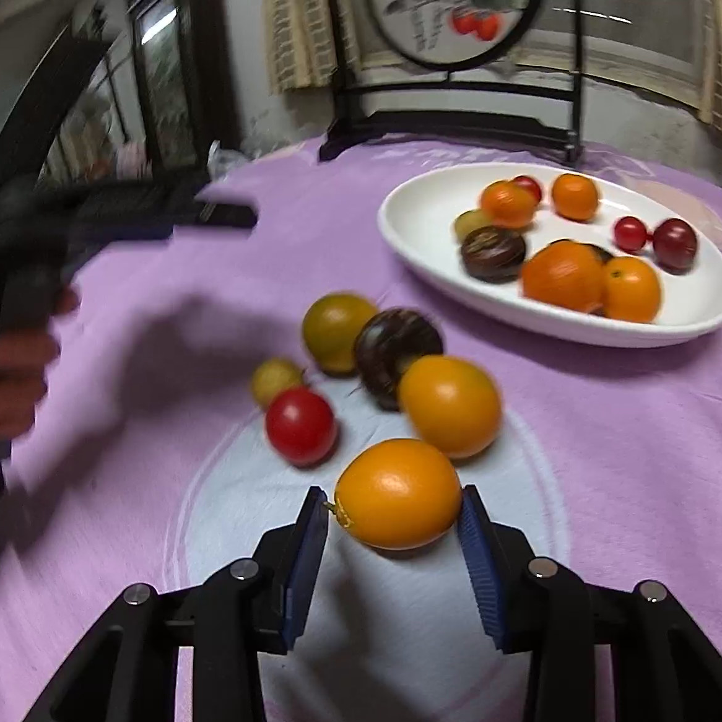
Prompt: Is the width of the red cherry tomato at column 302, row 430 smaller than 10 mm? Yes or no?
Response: No.

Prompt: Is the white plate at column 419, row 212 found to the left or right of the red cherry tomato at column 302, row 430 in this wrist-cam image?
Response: Right.

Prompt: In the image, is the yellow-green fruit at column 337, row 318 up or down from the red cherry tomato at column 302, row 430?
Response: Up.

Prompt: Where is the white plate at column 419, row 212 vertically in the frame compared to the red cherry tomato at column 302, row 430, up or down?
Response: Up.

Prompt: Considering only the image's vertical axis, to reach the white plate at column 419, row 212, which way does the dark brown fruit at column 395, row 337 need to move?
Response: Up.

